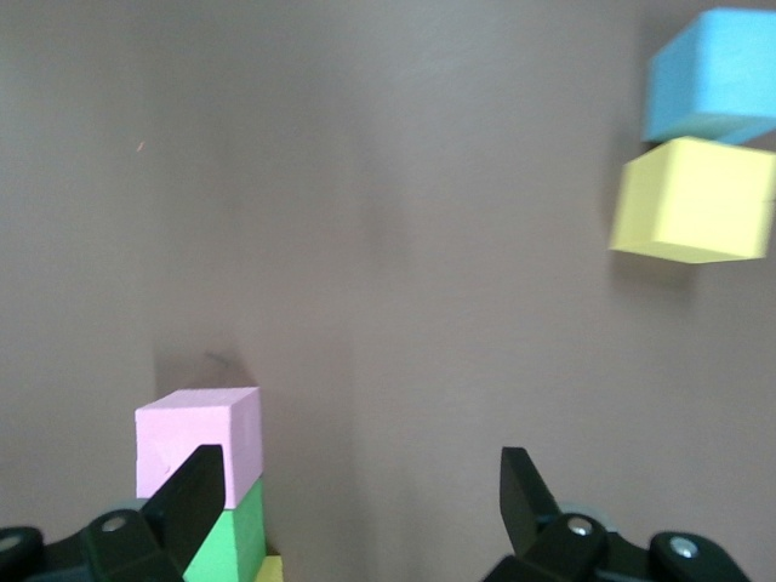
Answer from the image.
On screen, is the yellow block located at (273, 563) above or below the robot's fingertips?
Below.
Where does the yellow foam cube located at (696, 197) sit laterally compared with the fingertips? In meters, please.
Right 0.186 m.
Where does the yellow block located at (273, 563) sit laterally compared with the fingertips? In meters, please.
Left 0.074 m.
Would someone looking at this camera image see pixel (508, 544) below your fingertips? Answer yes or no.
Yes.
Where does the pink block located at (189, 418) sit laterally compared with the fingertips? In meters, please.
Left 0.108 m.
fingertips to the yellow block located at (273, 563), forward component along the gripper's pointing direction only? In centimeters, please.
15.4 cm.
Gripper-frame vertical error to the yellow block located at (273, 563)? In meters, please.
Down 0.141 m.
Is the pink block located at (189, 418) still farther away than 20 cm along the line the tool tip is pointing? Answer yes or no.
No.
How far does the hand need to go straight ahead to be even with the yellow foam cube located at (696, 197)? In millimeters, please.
115 mm.
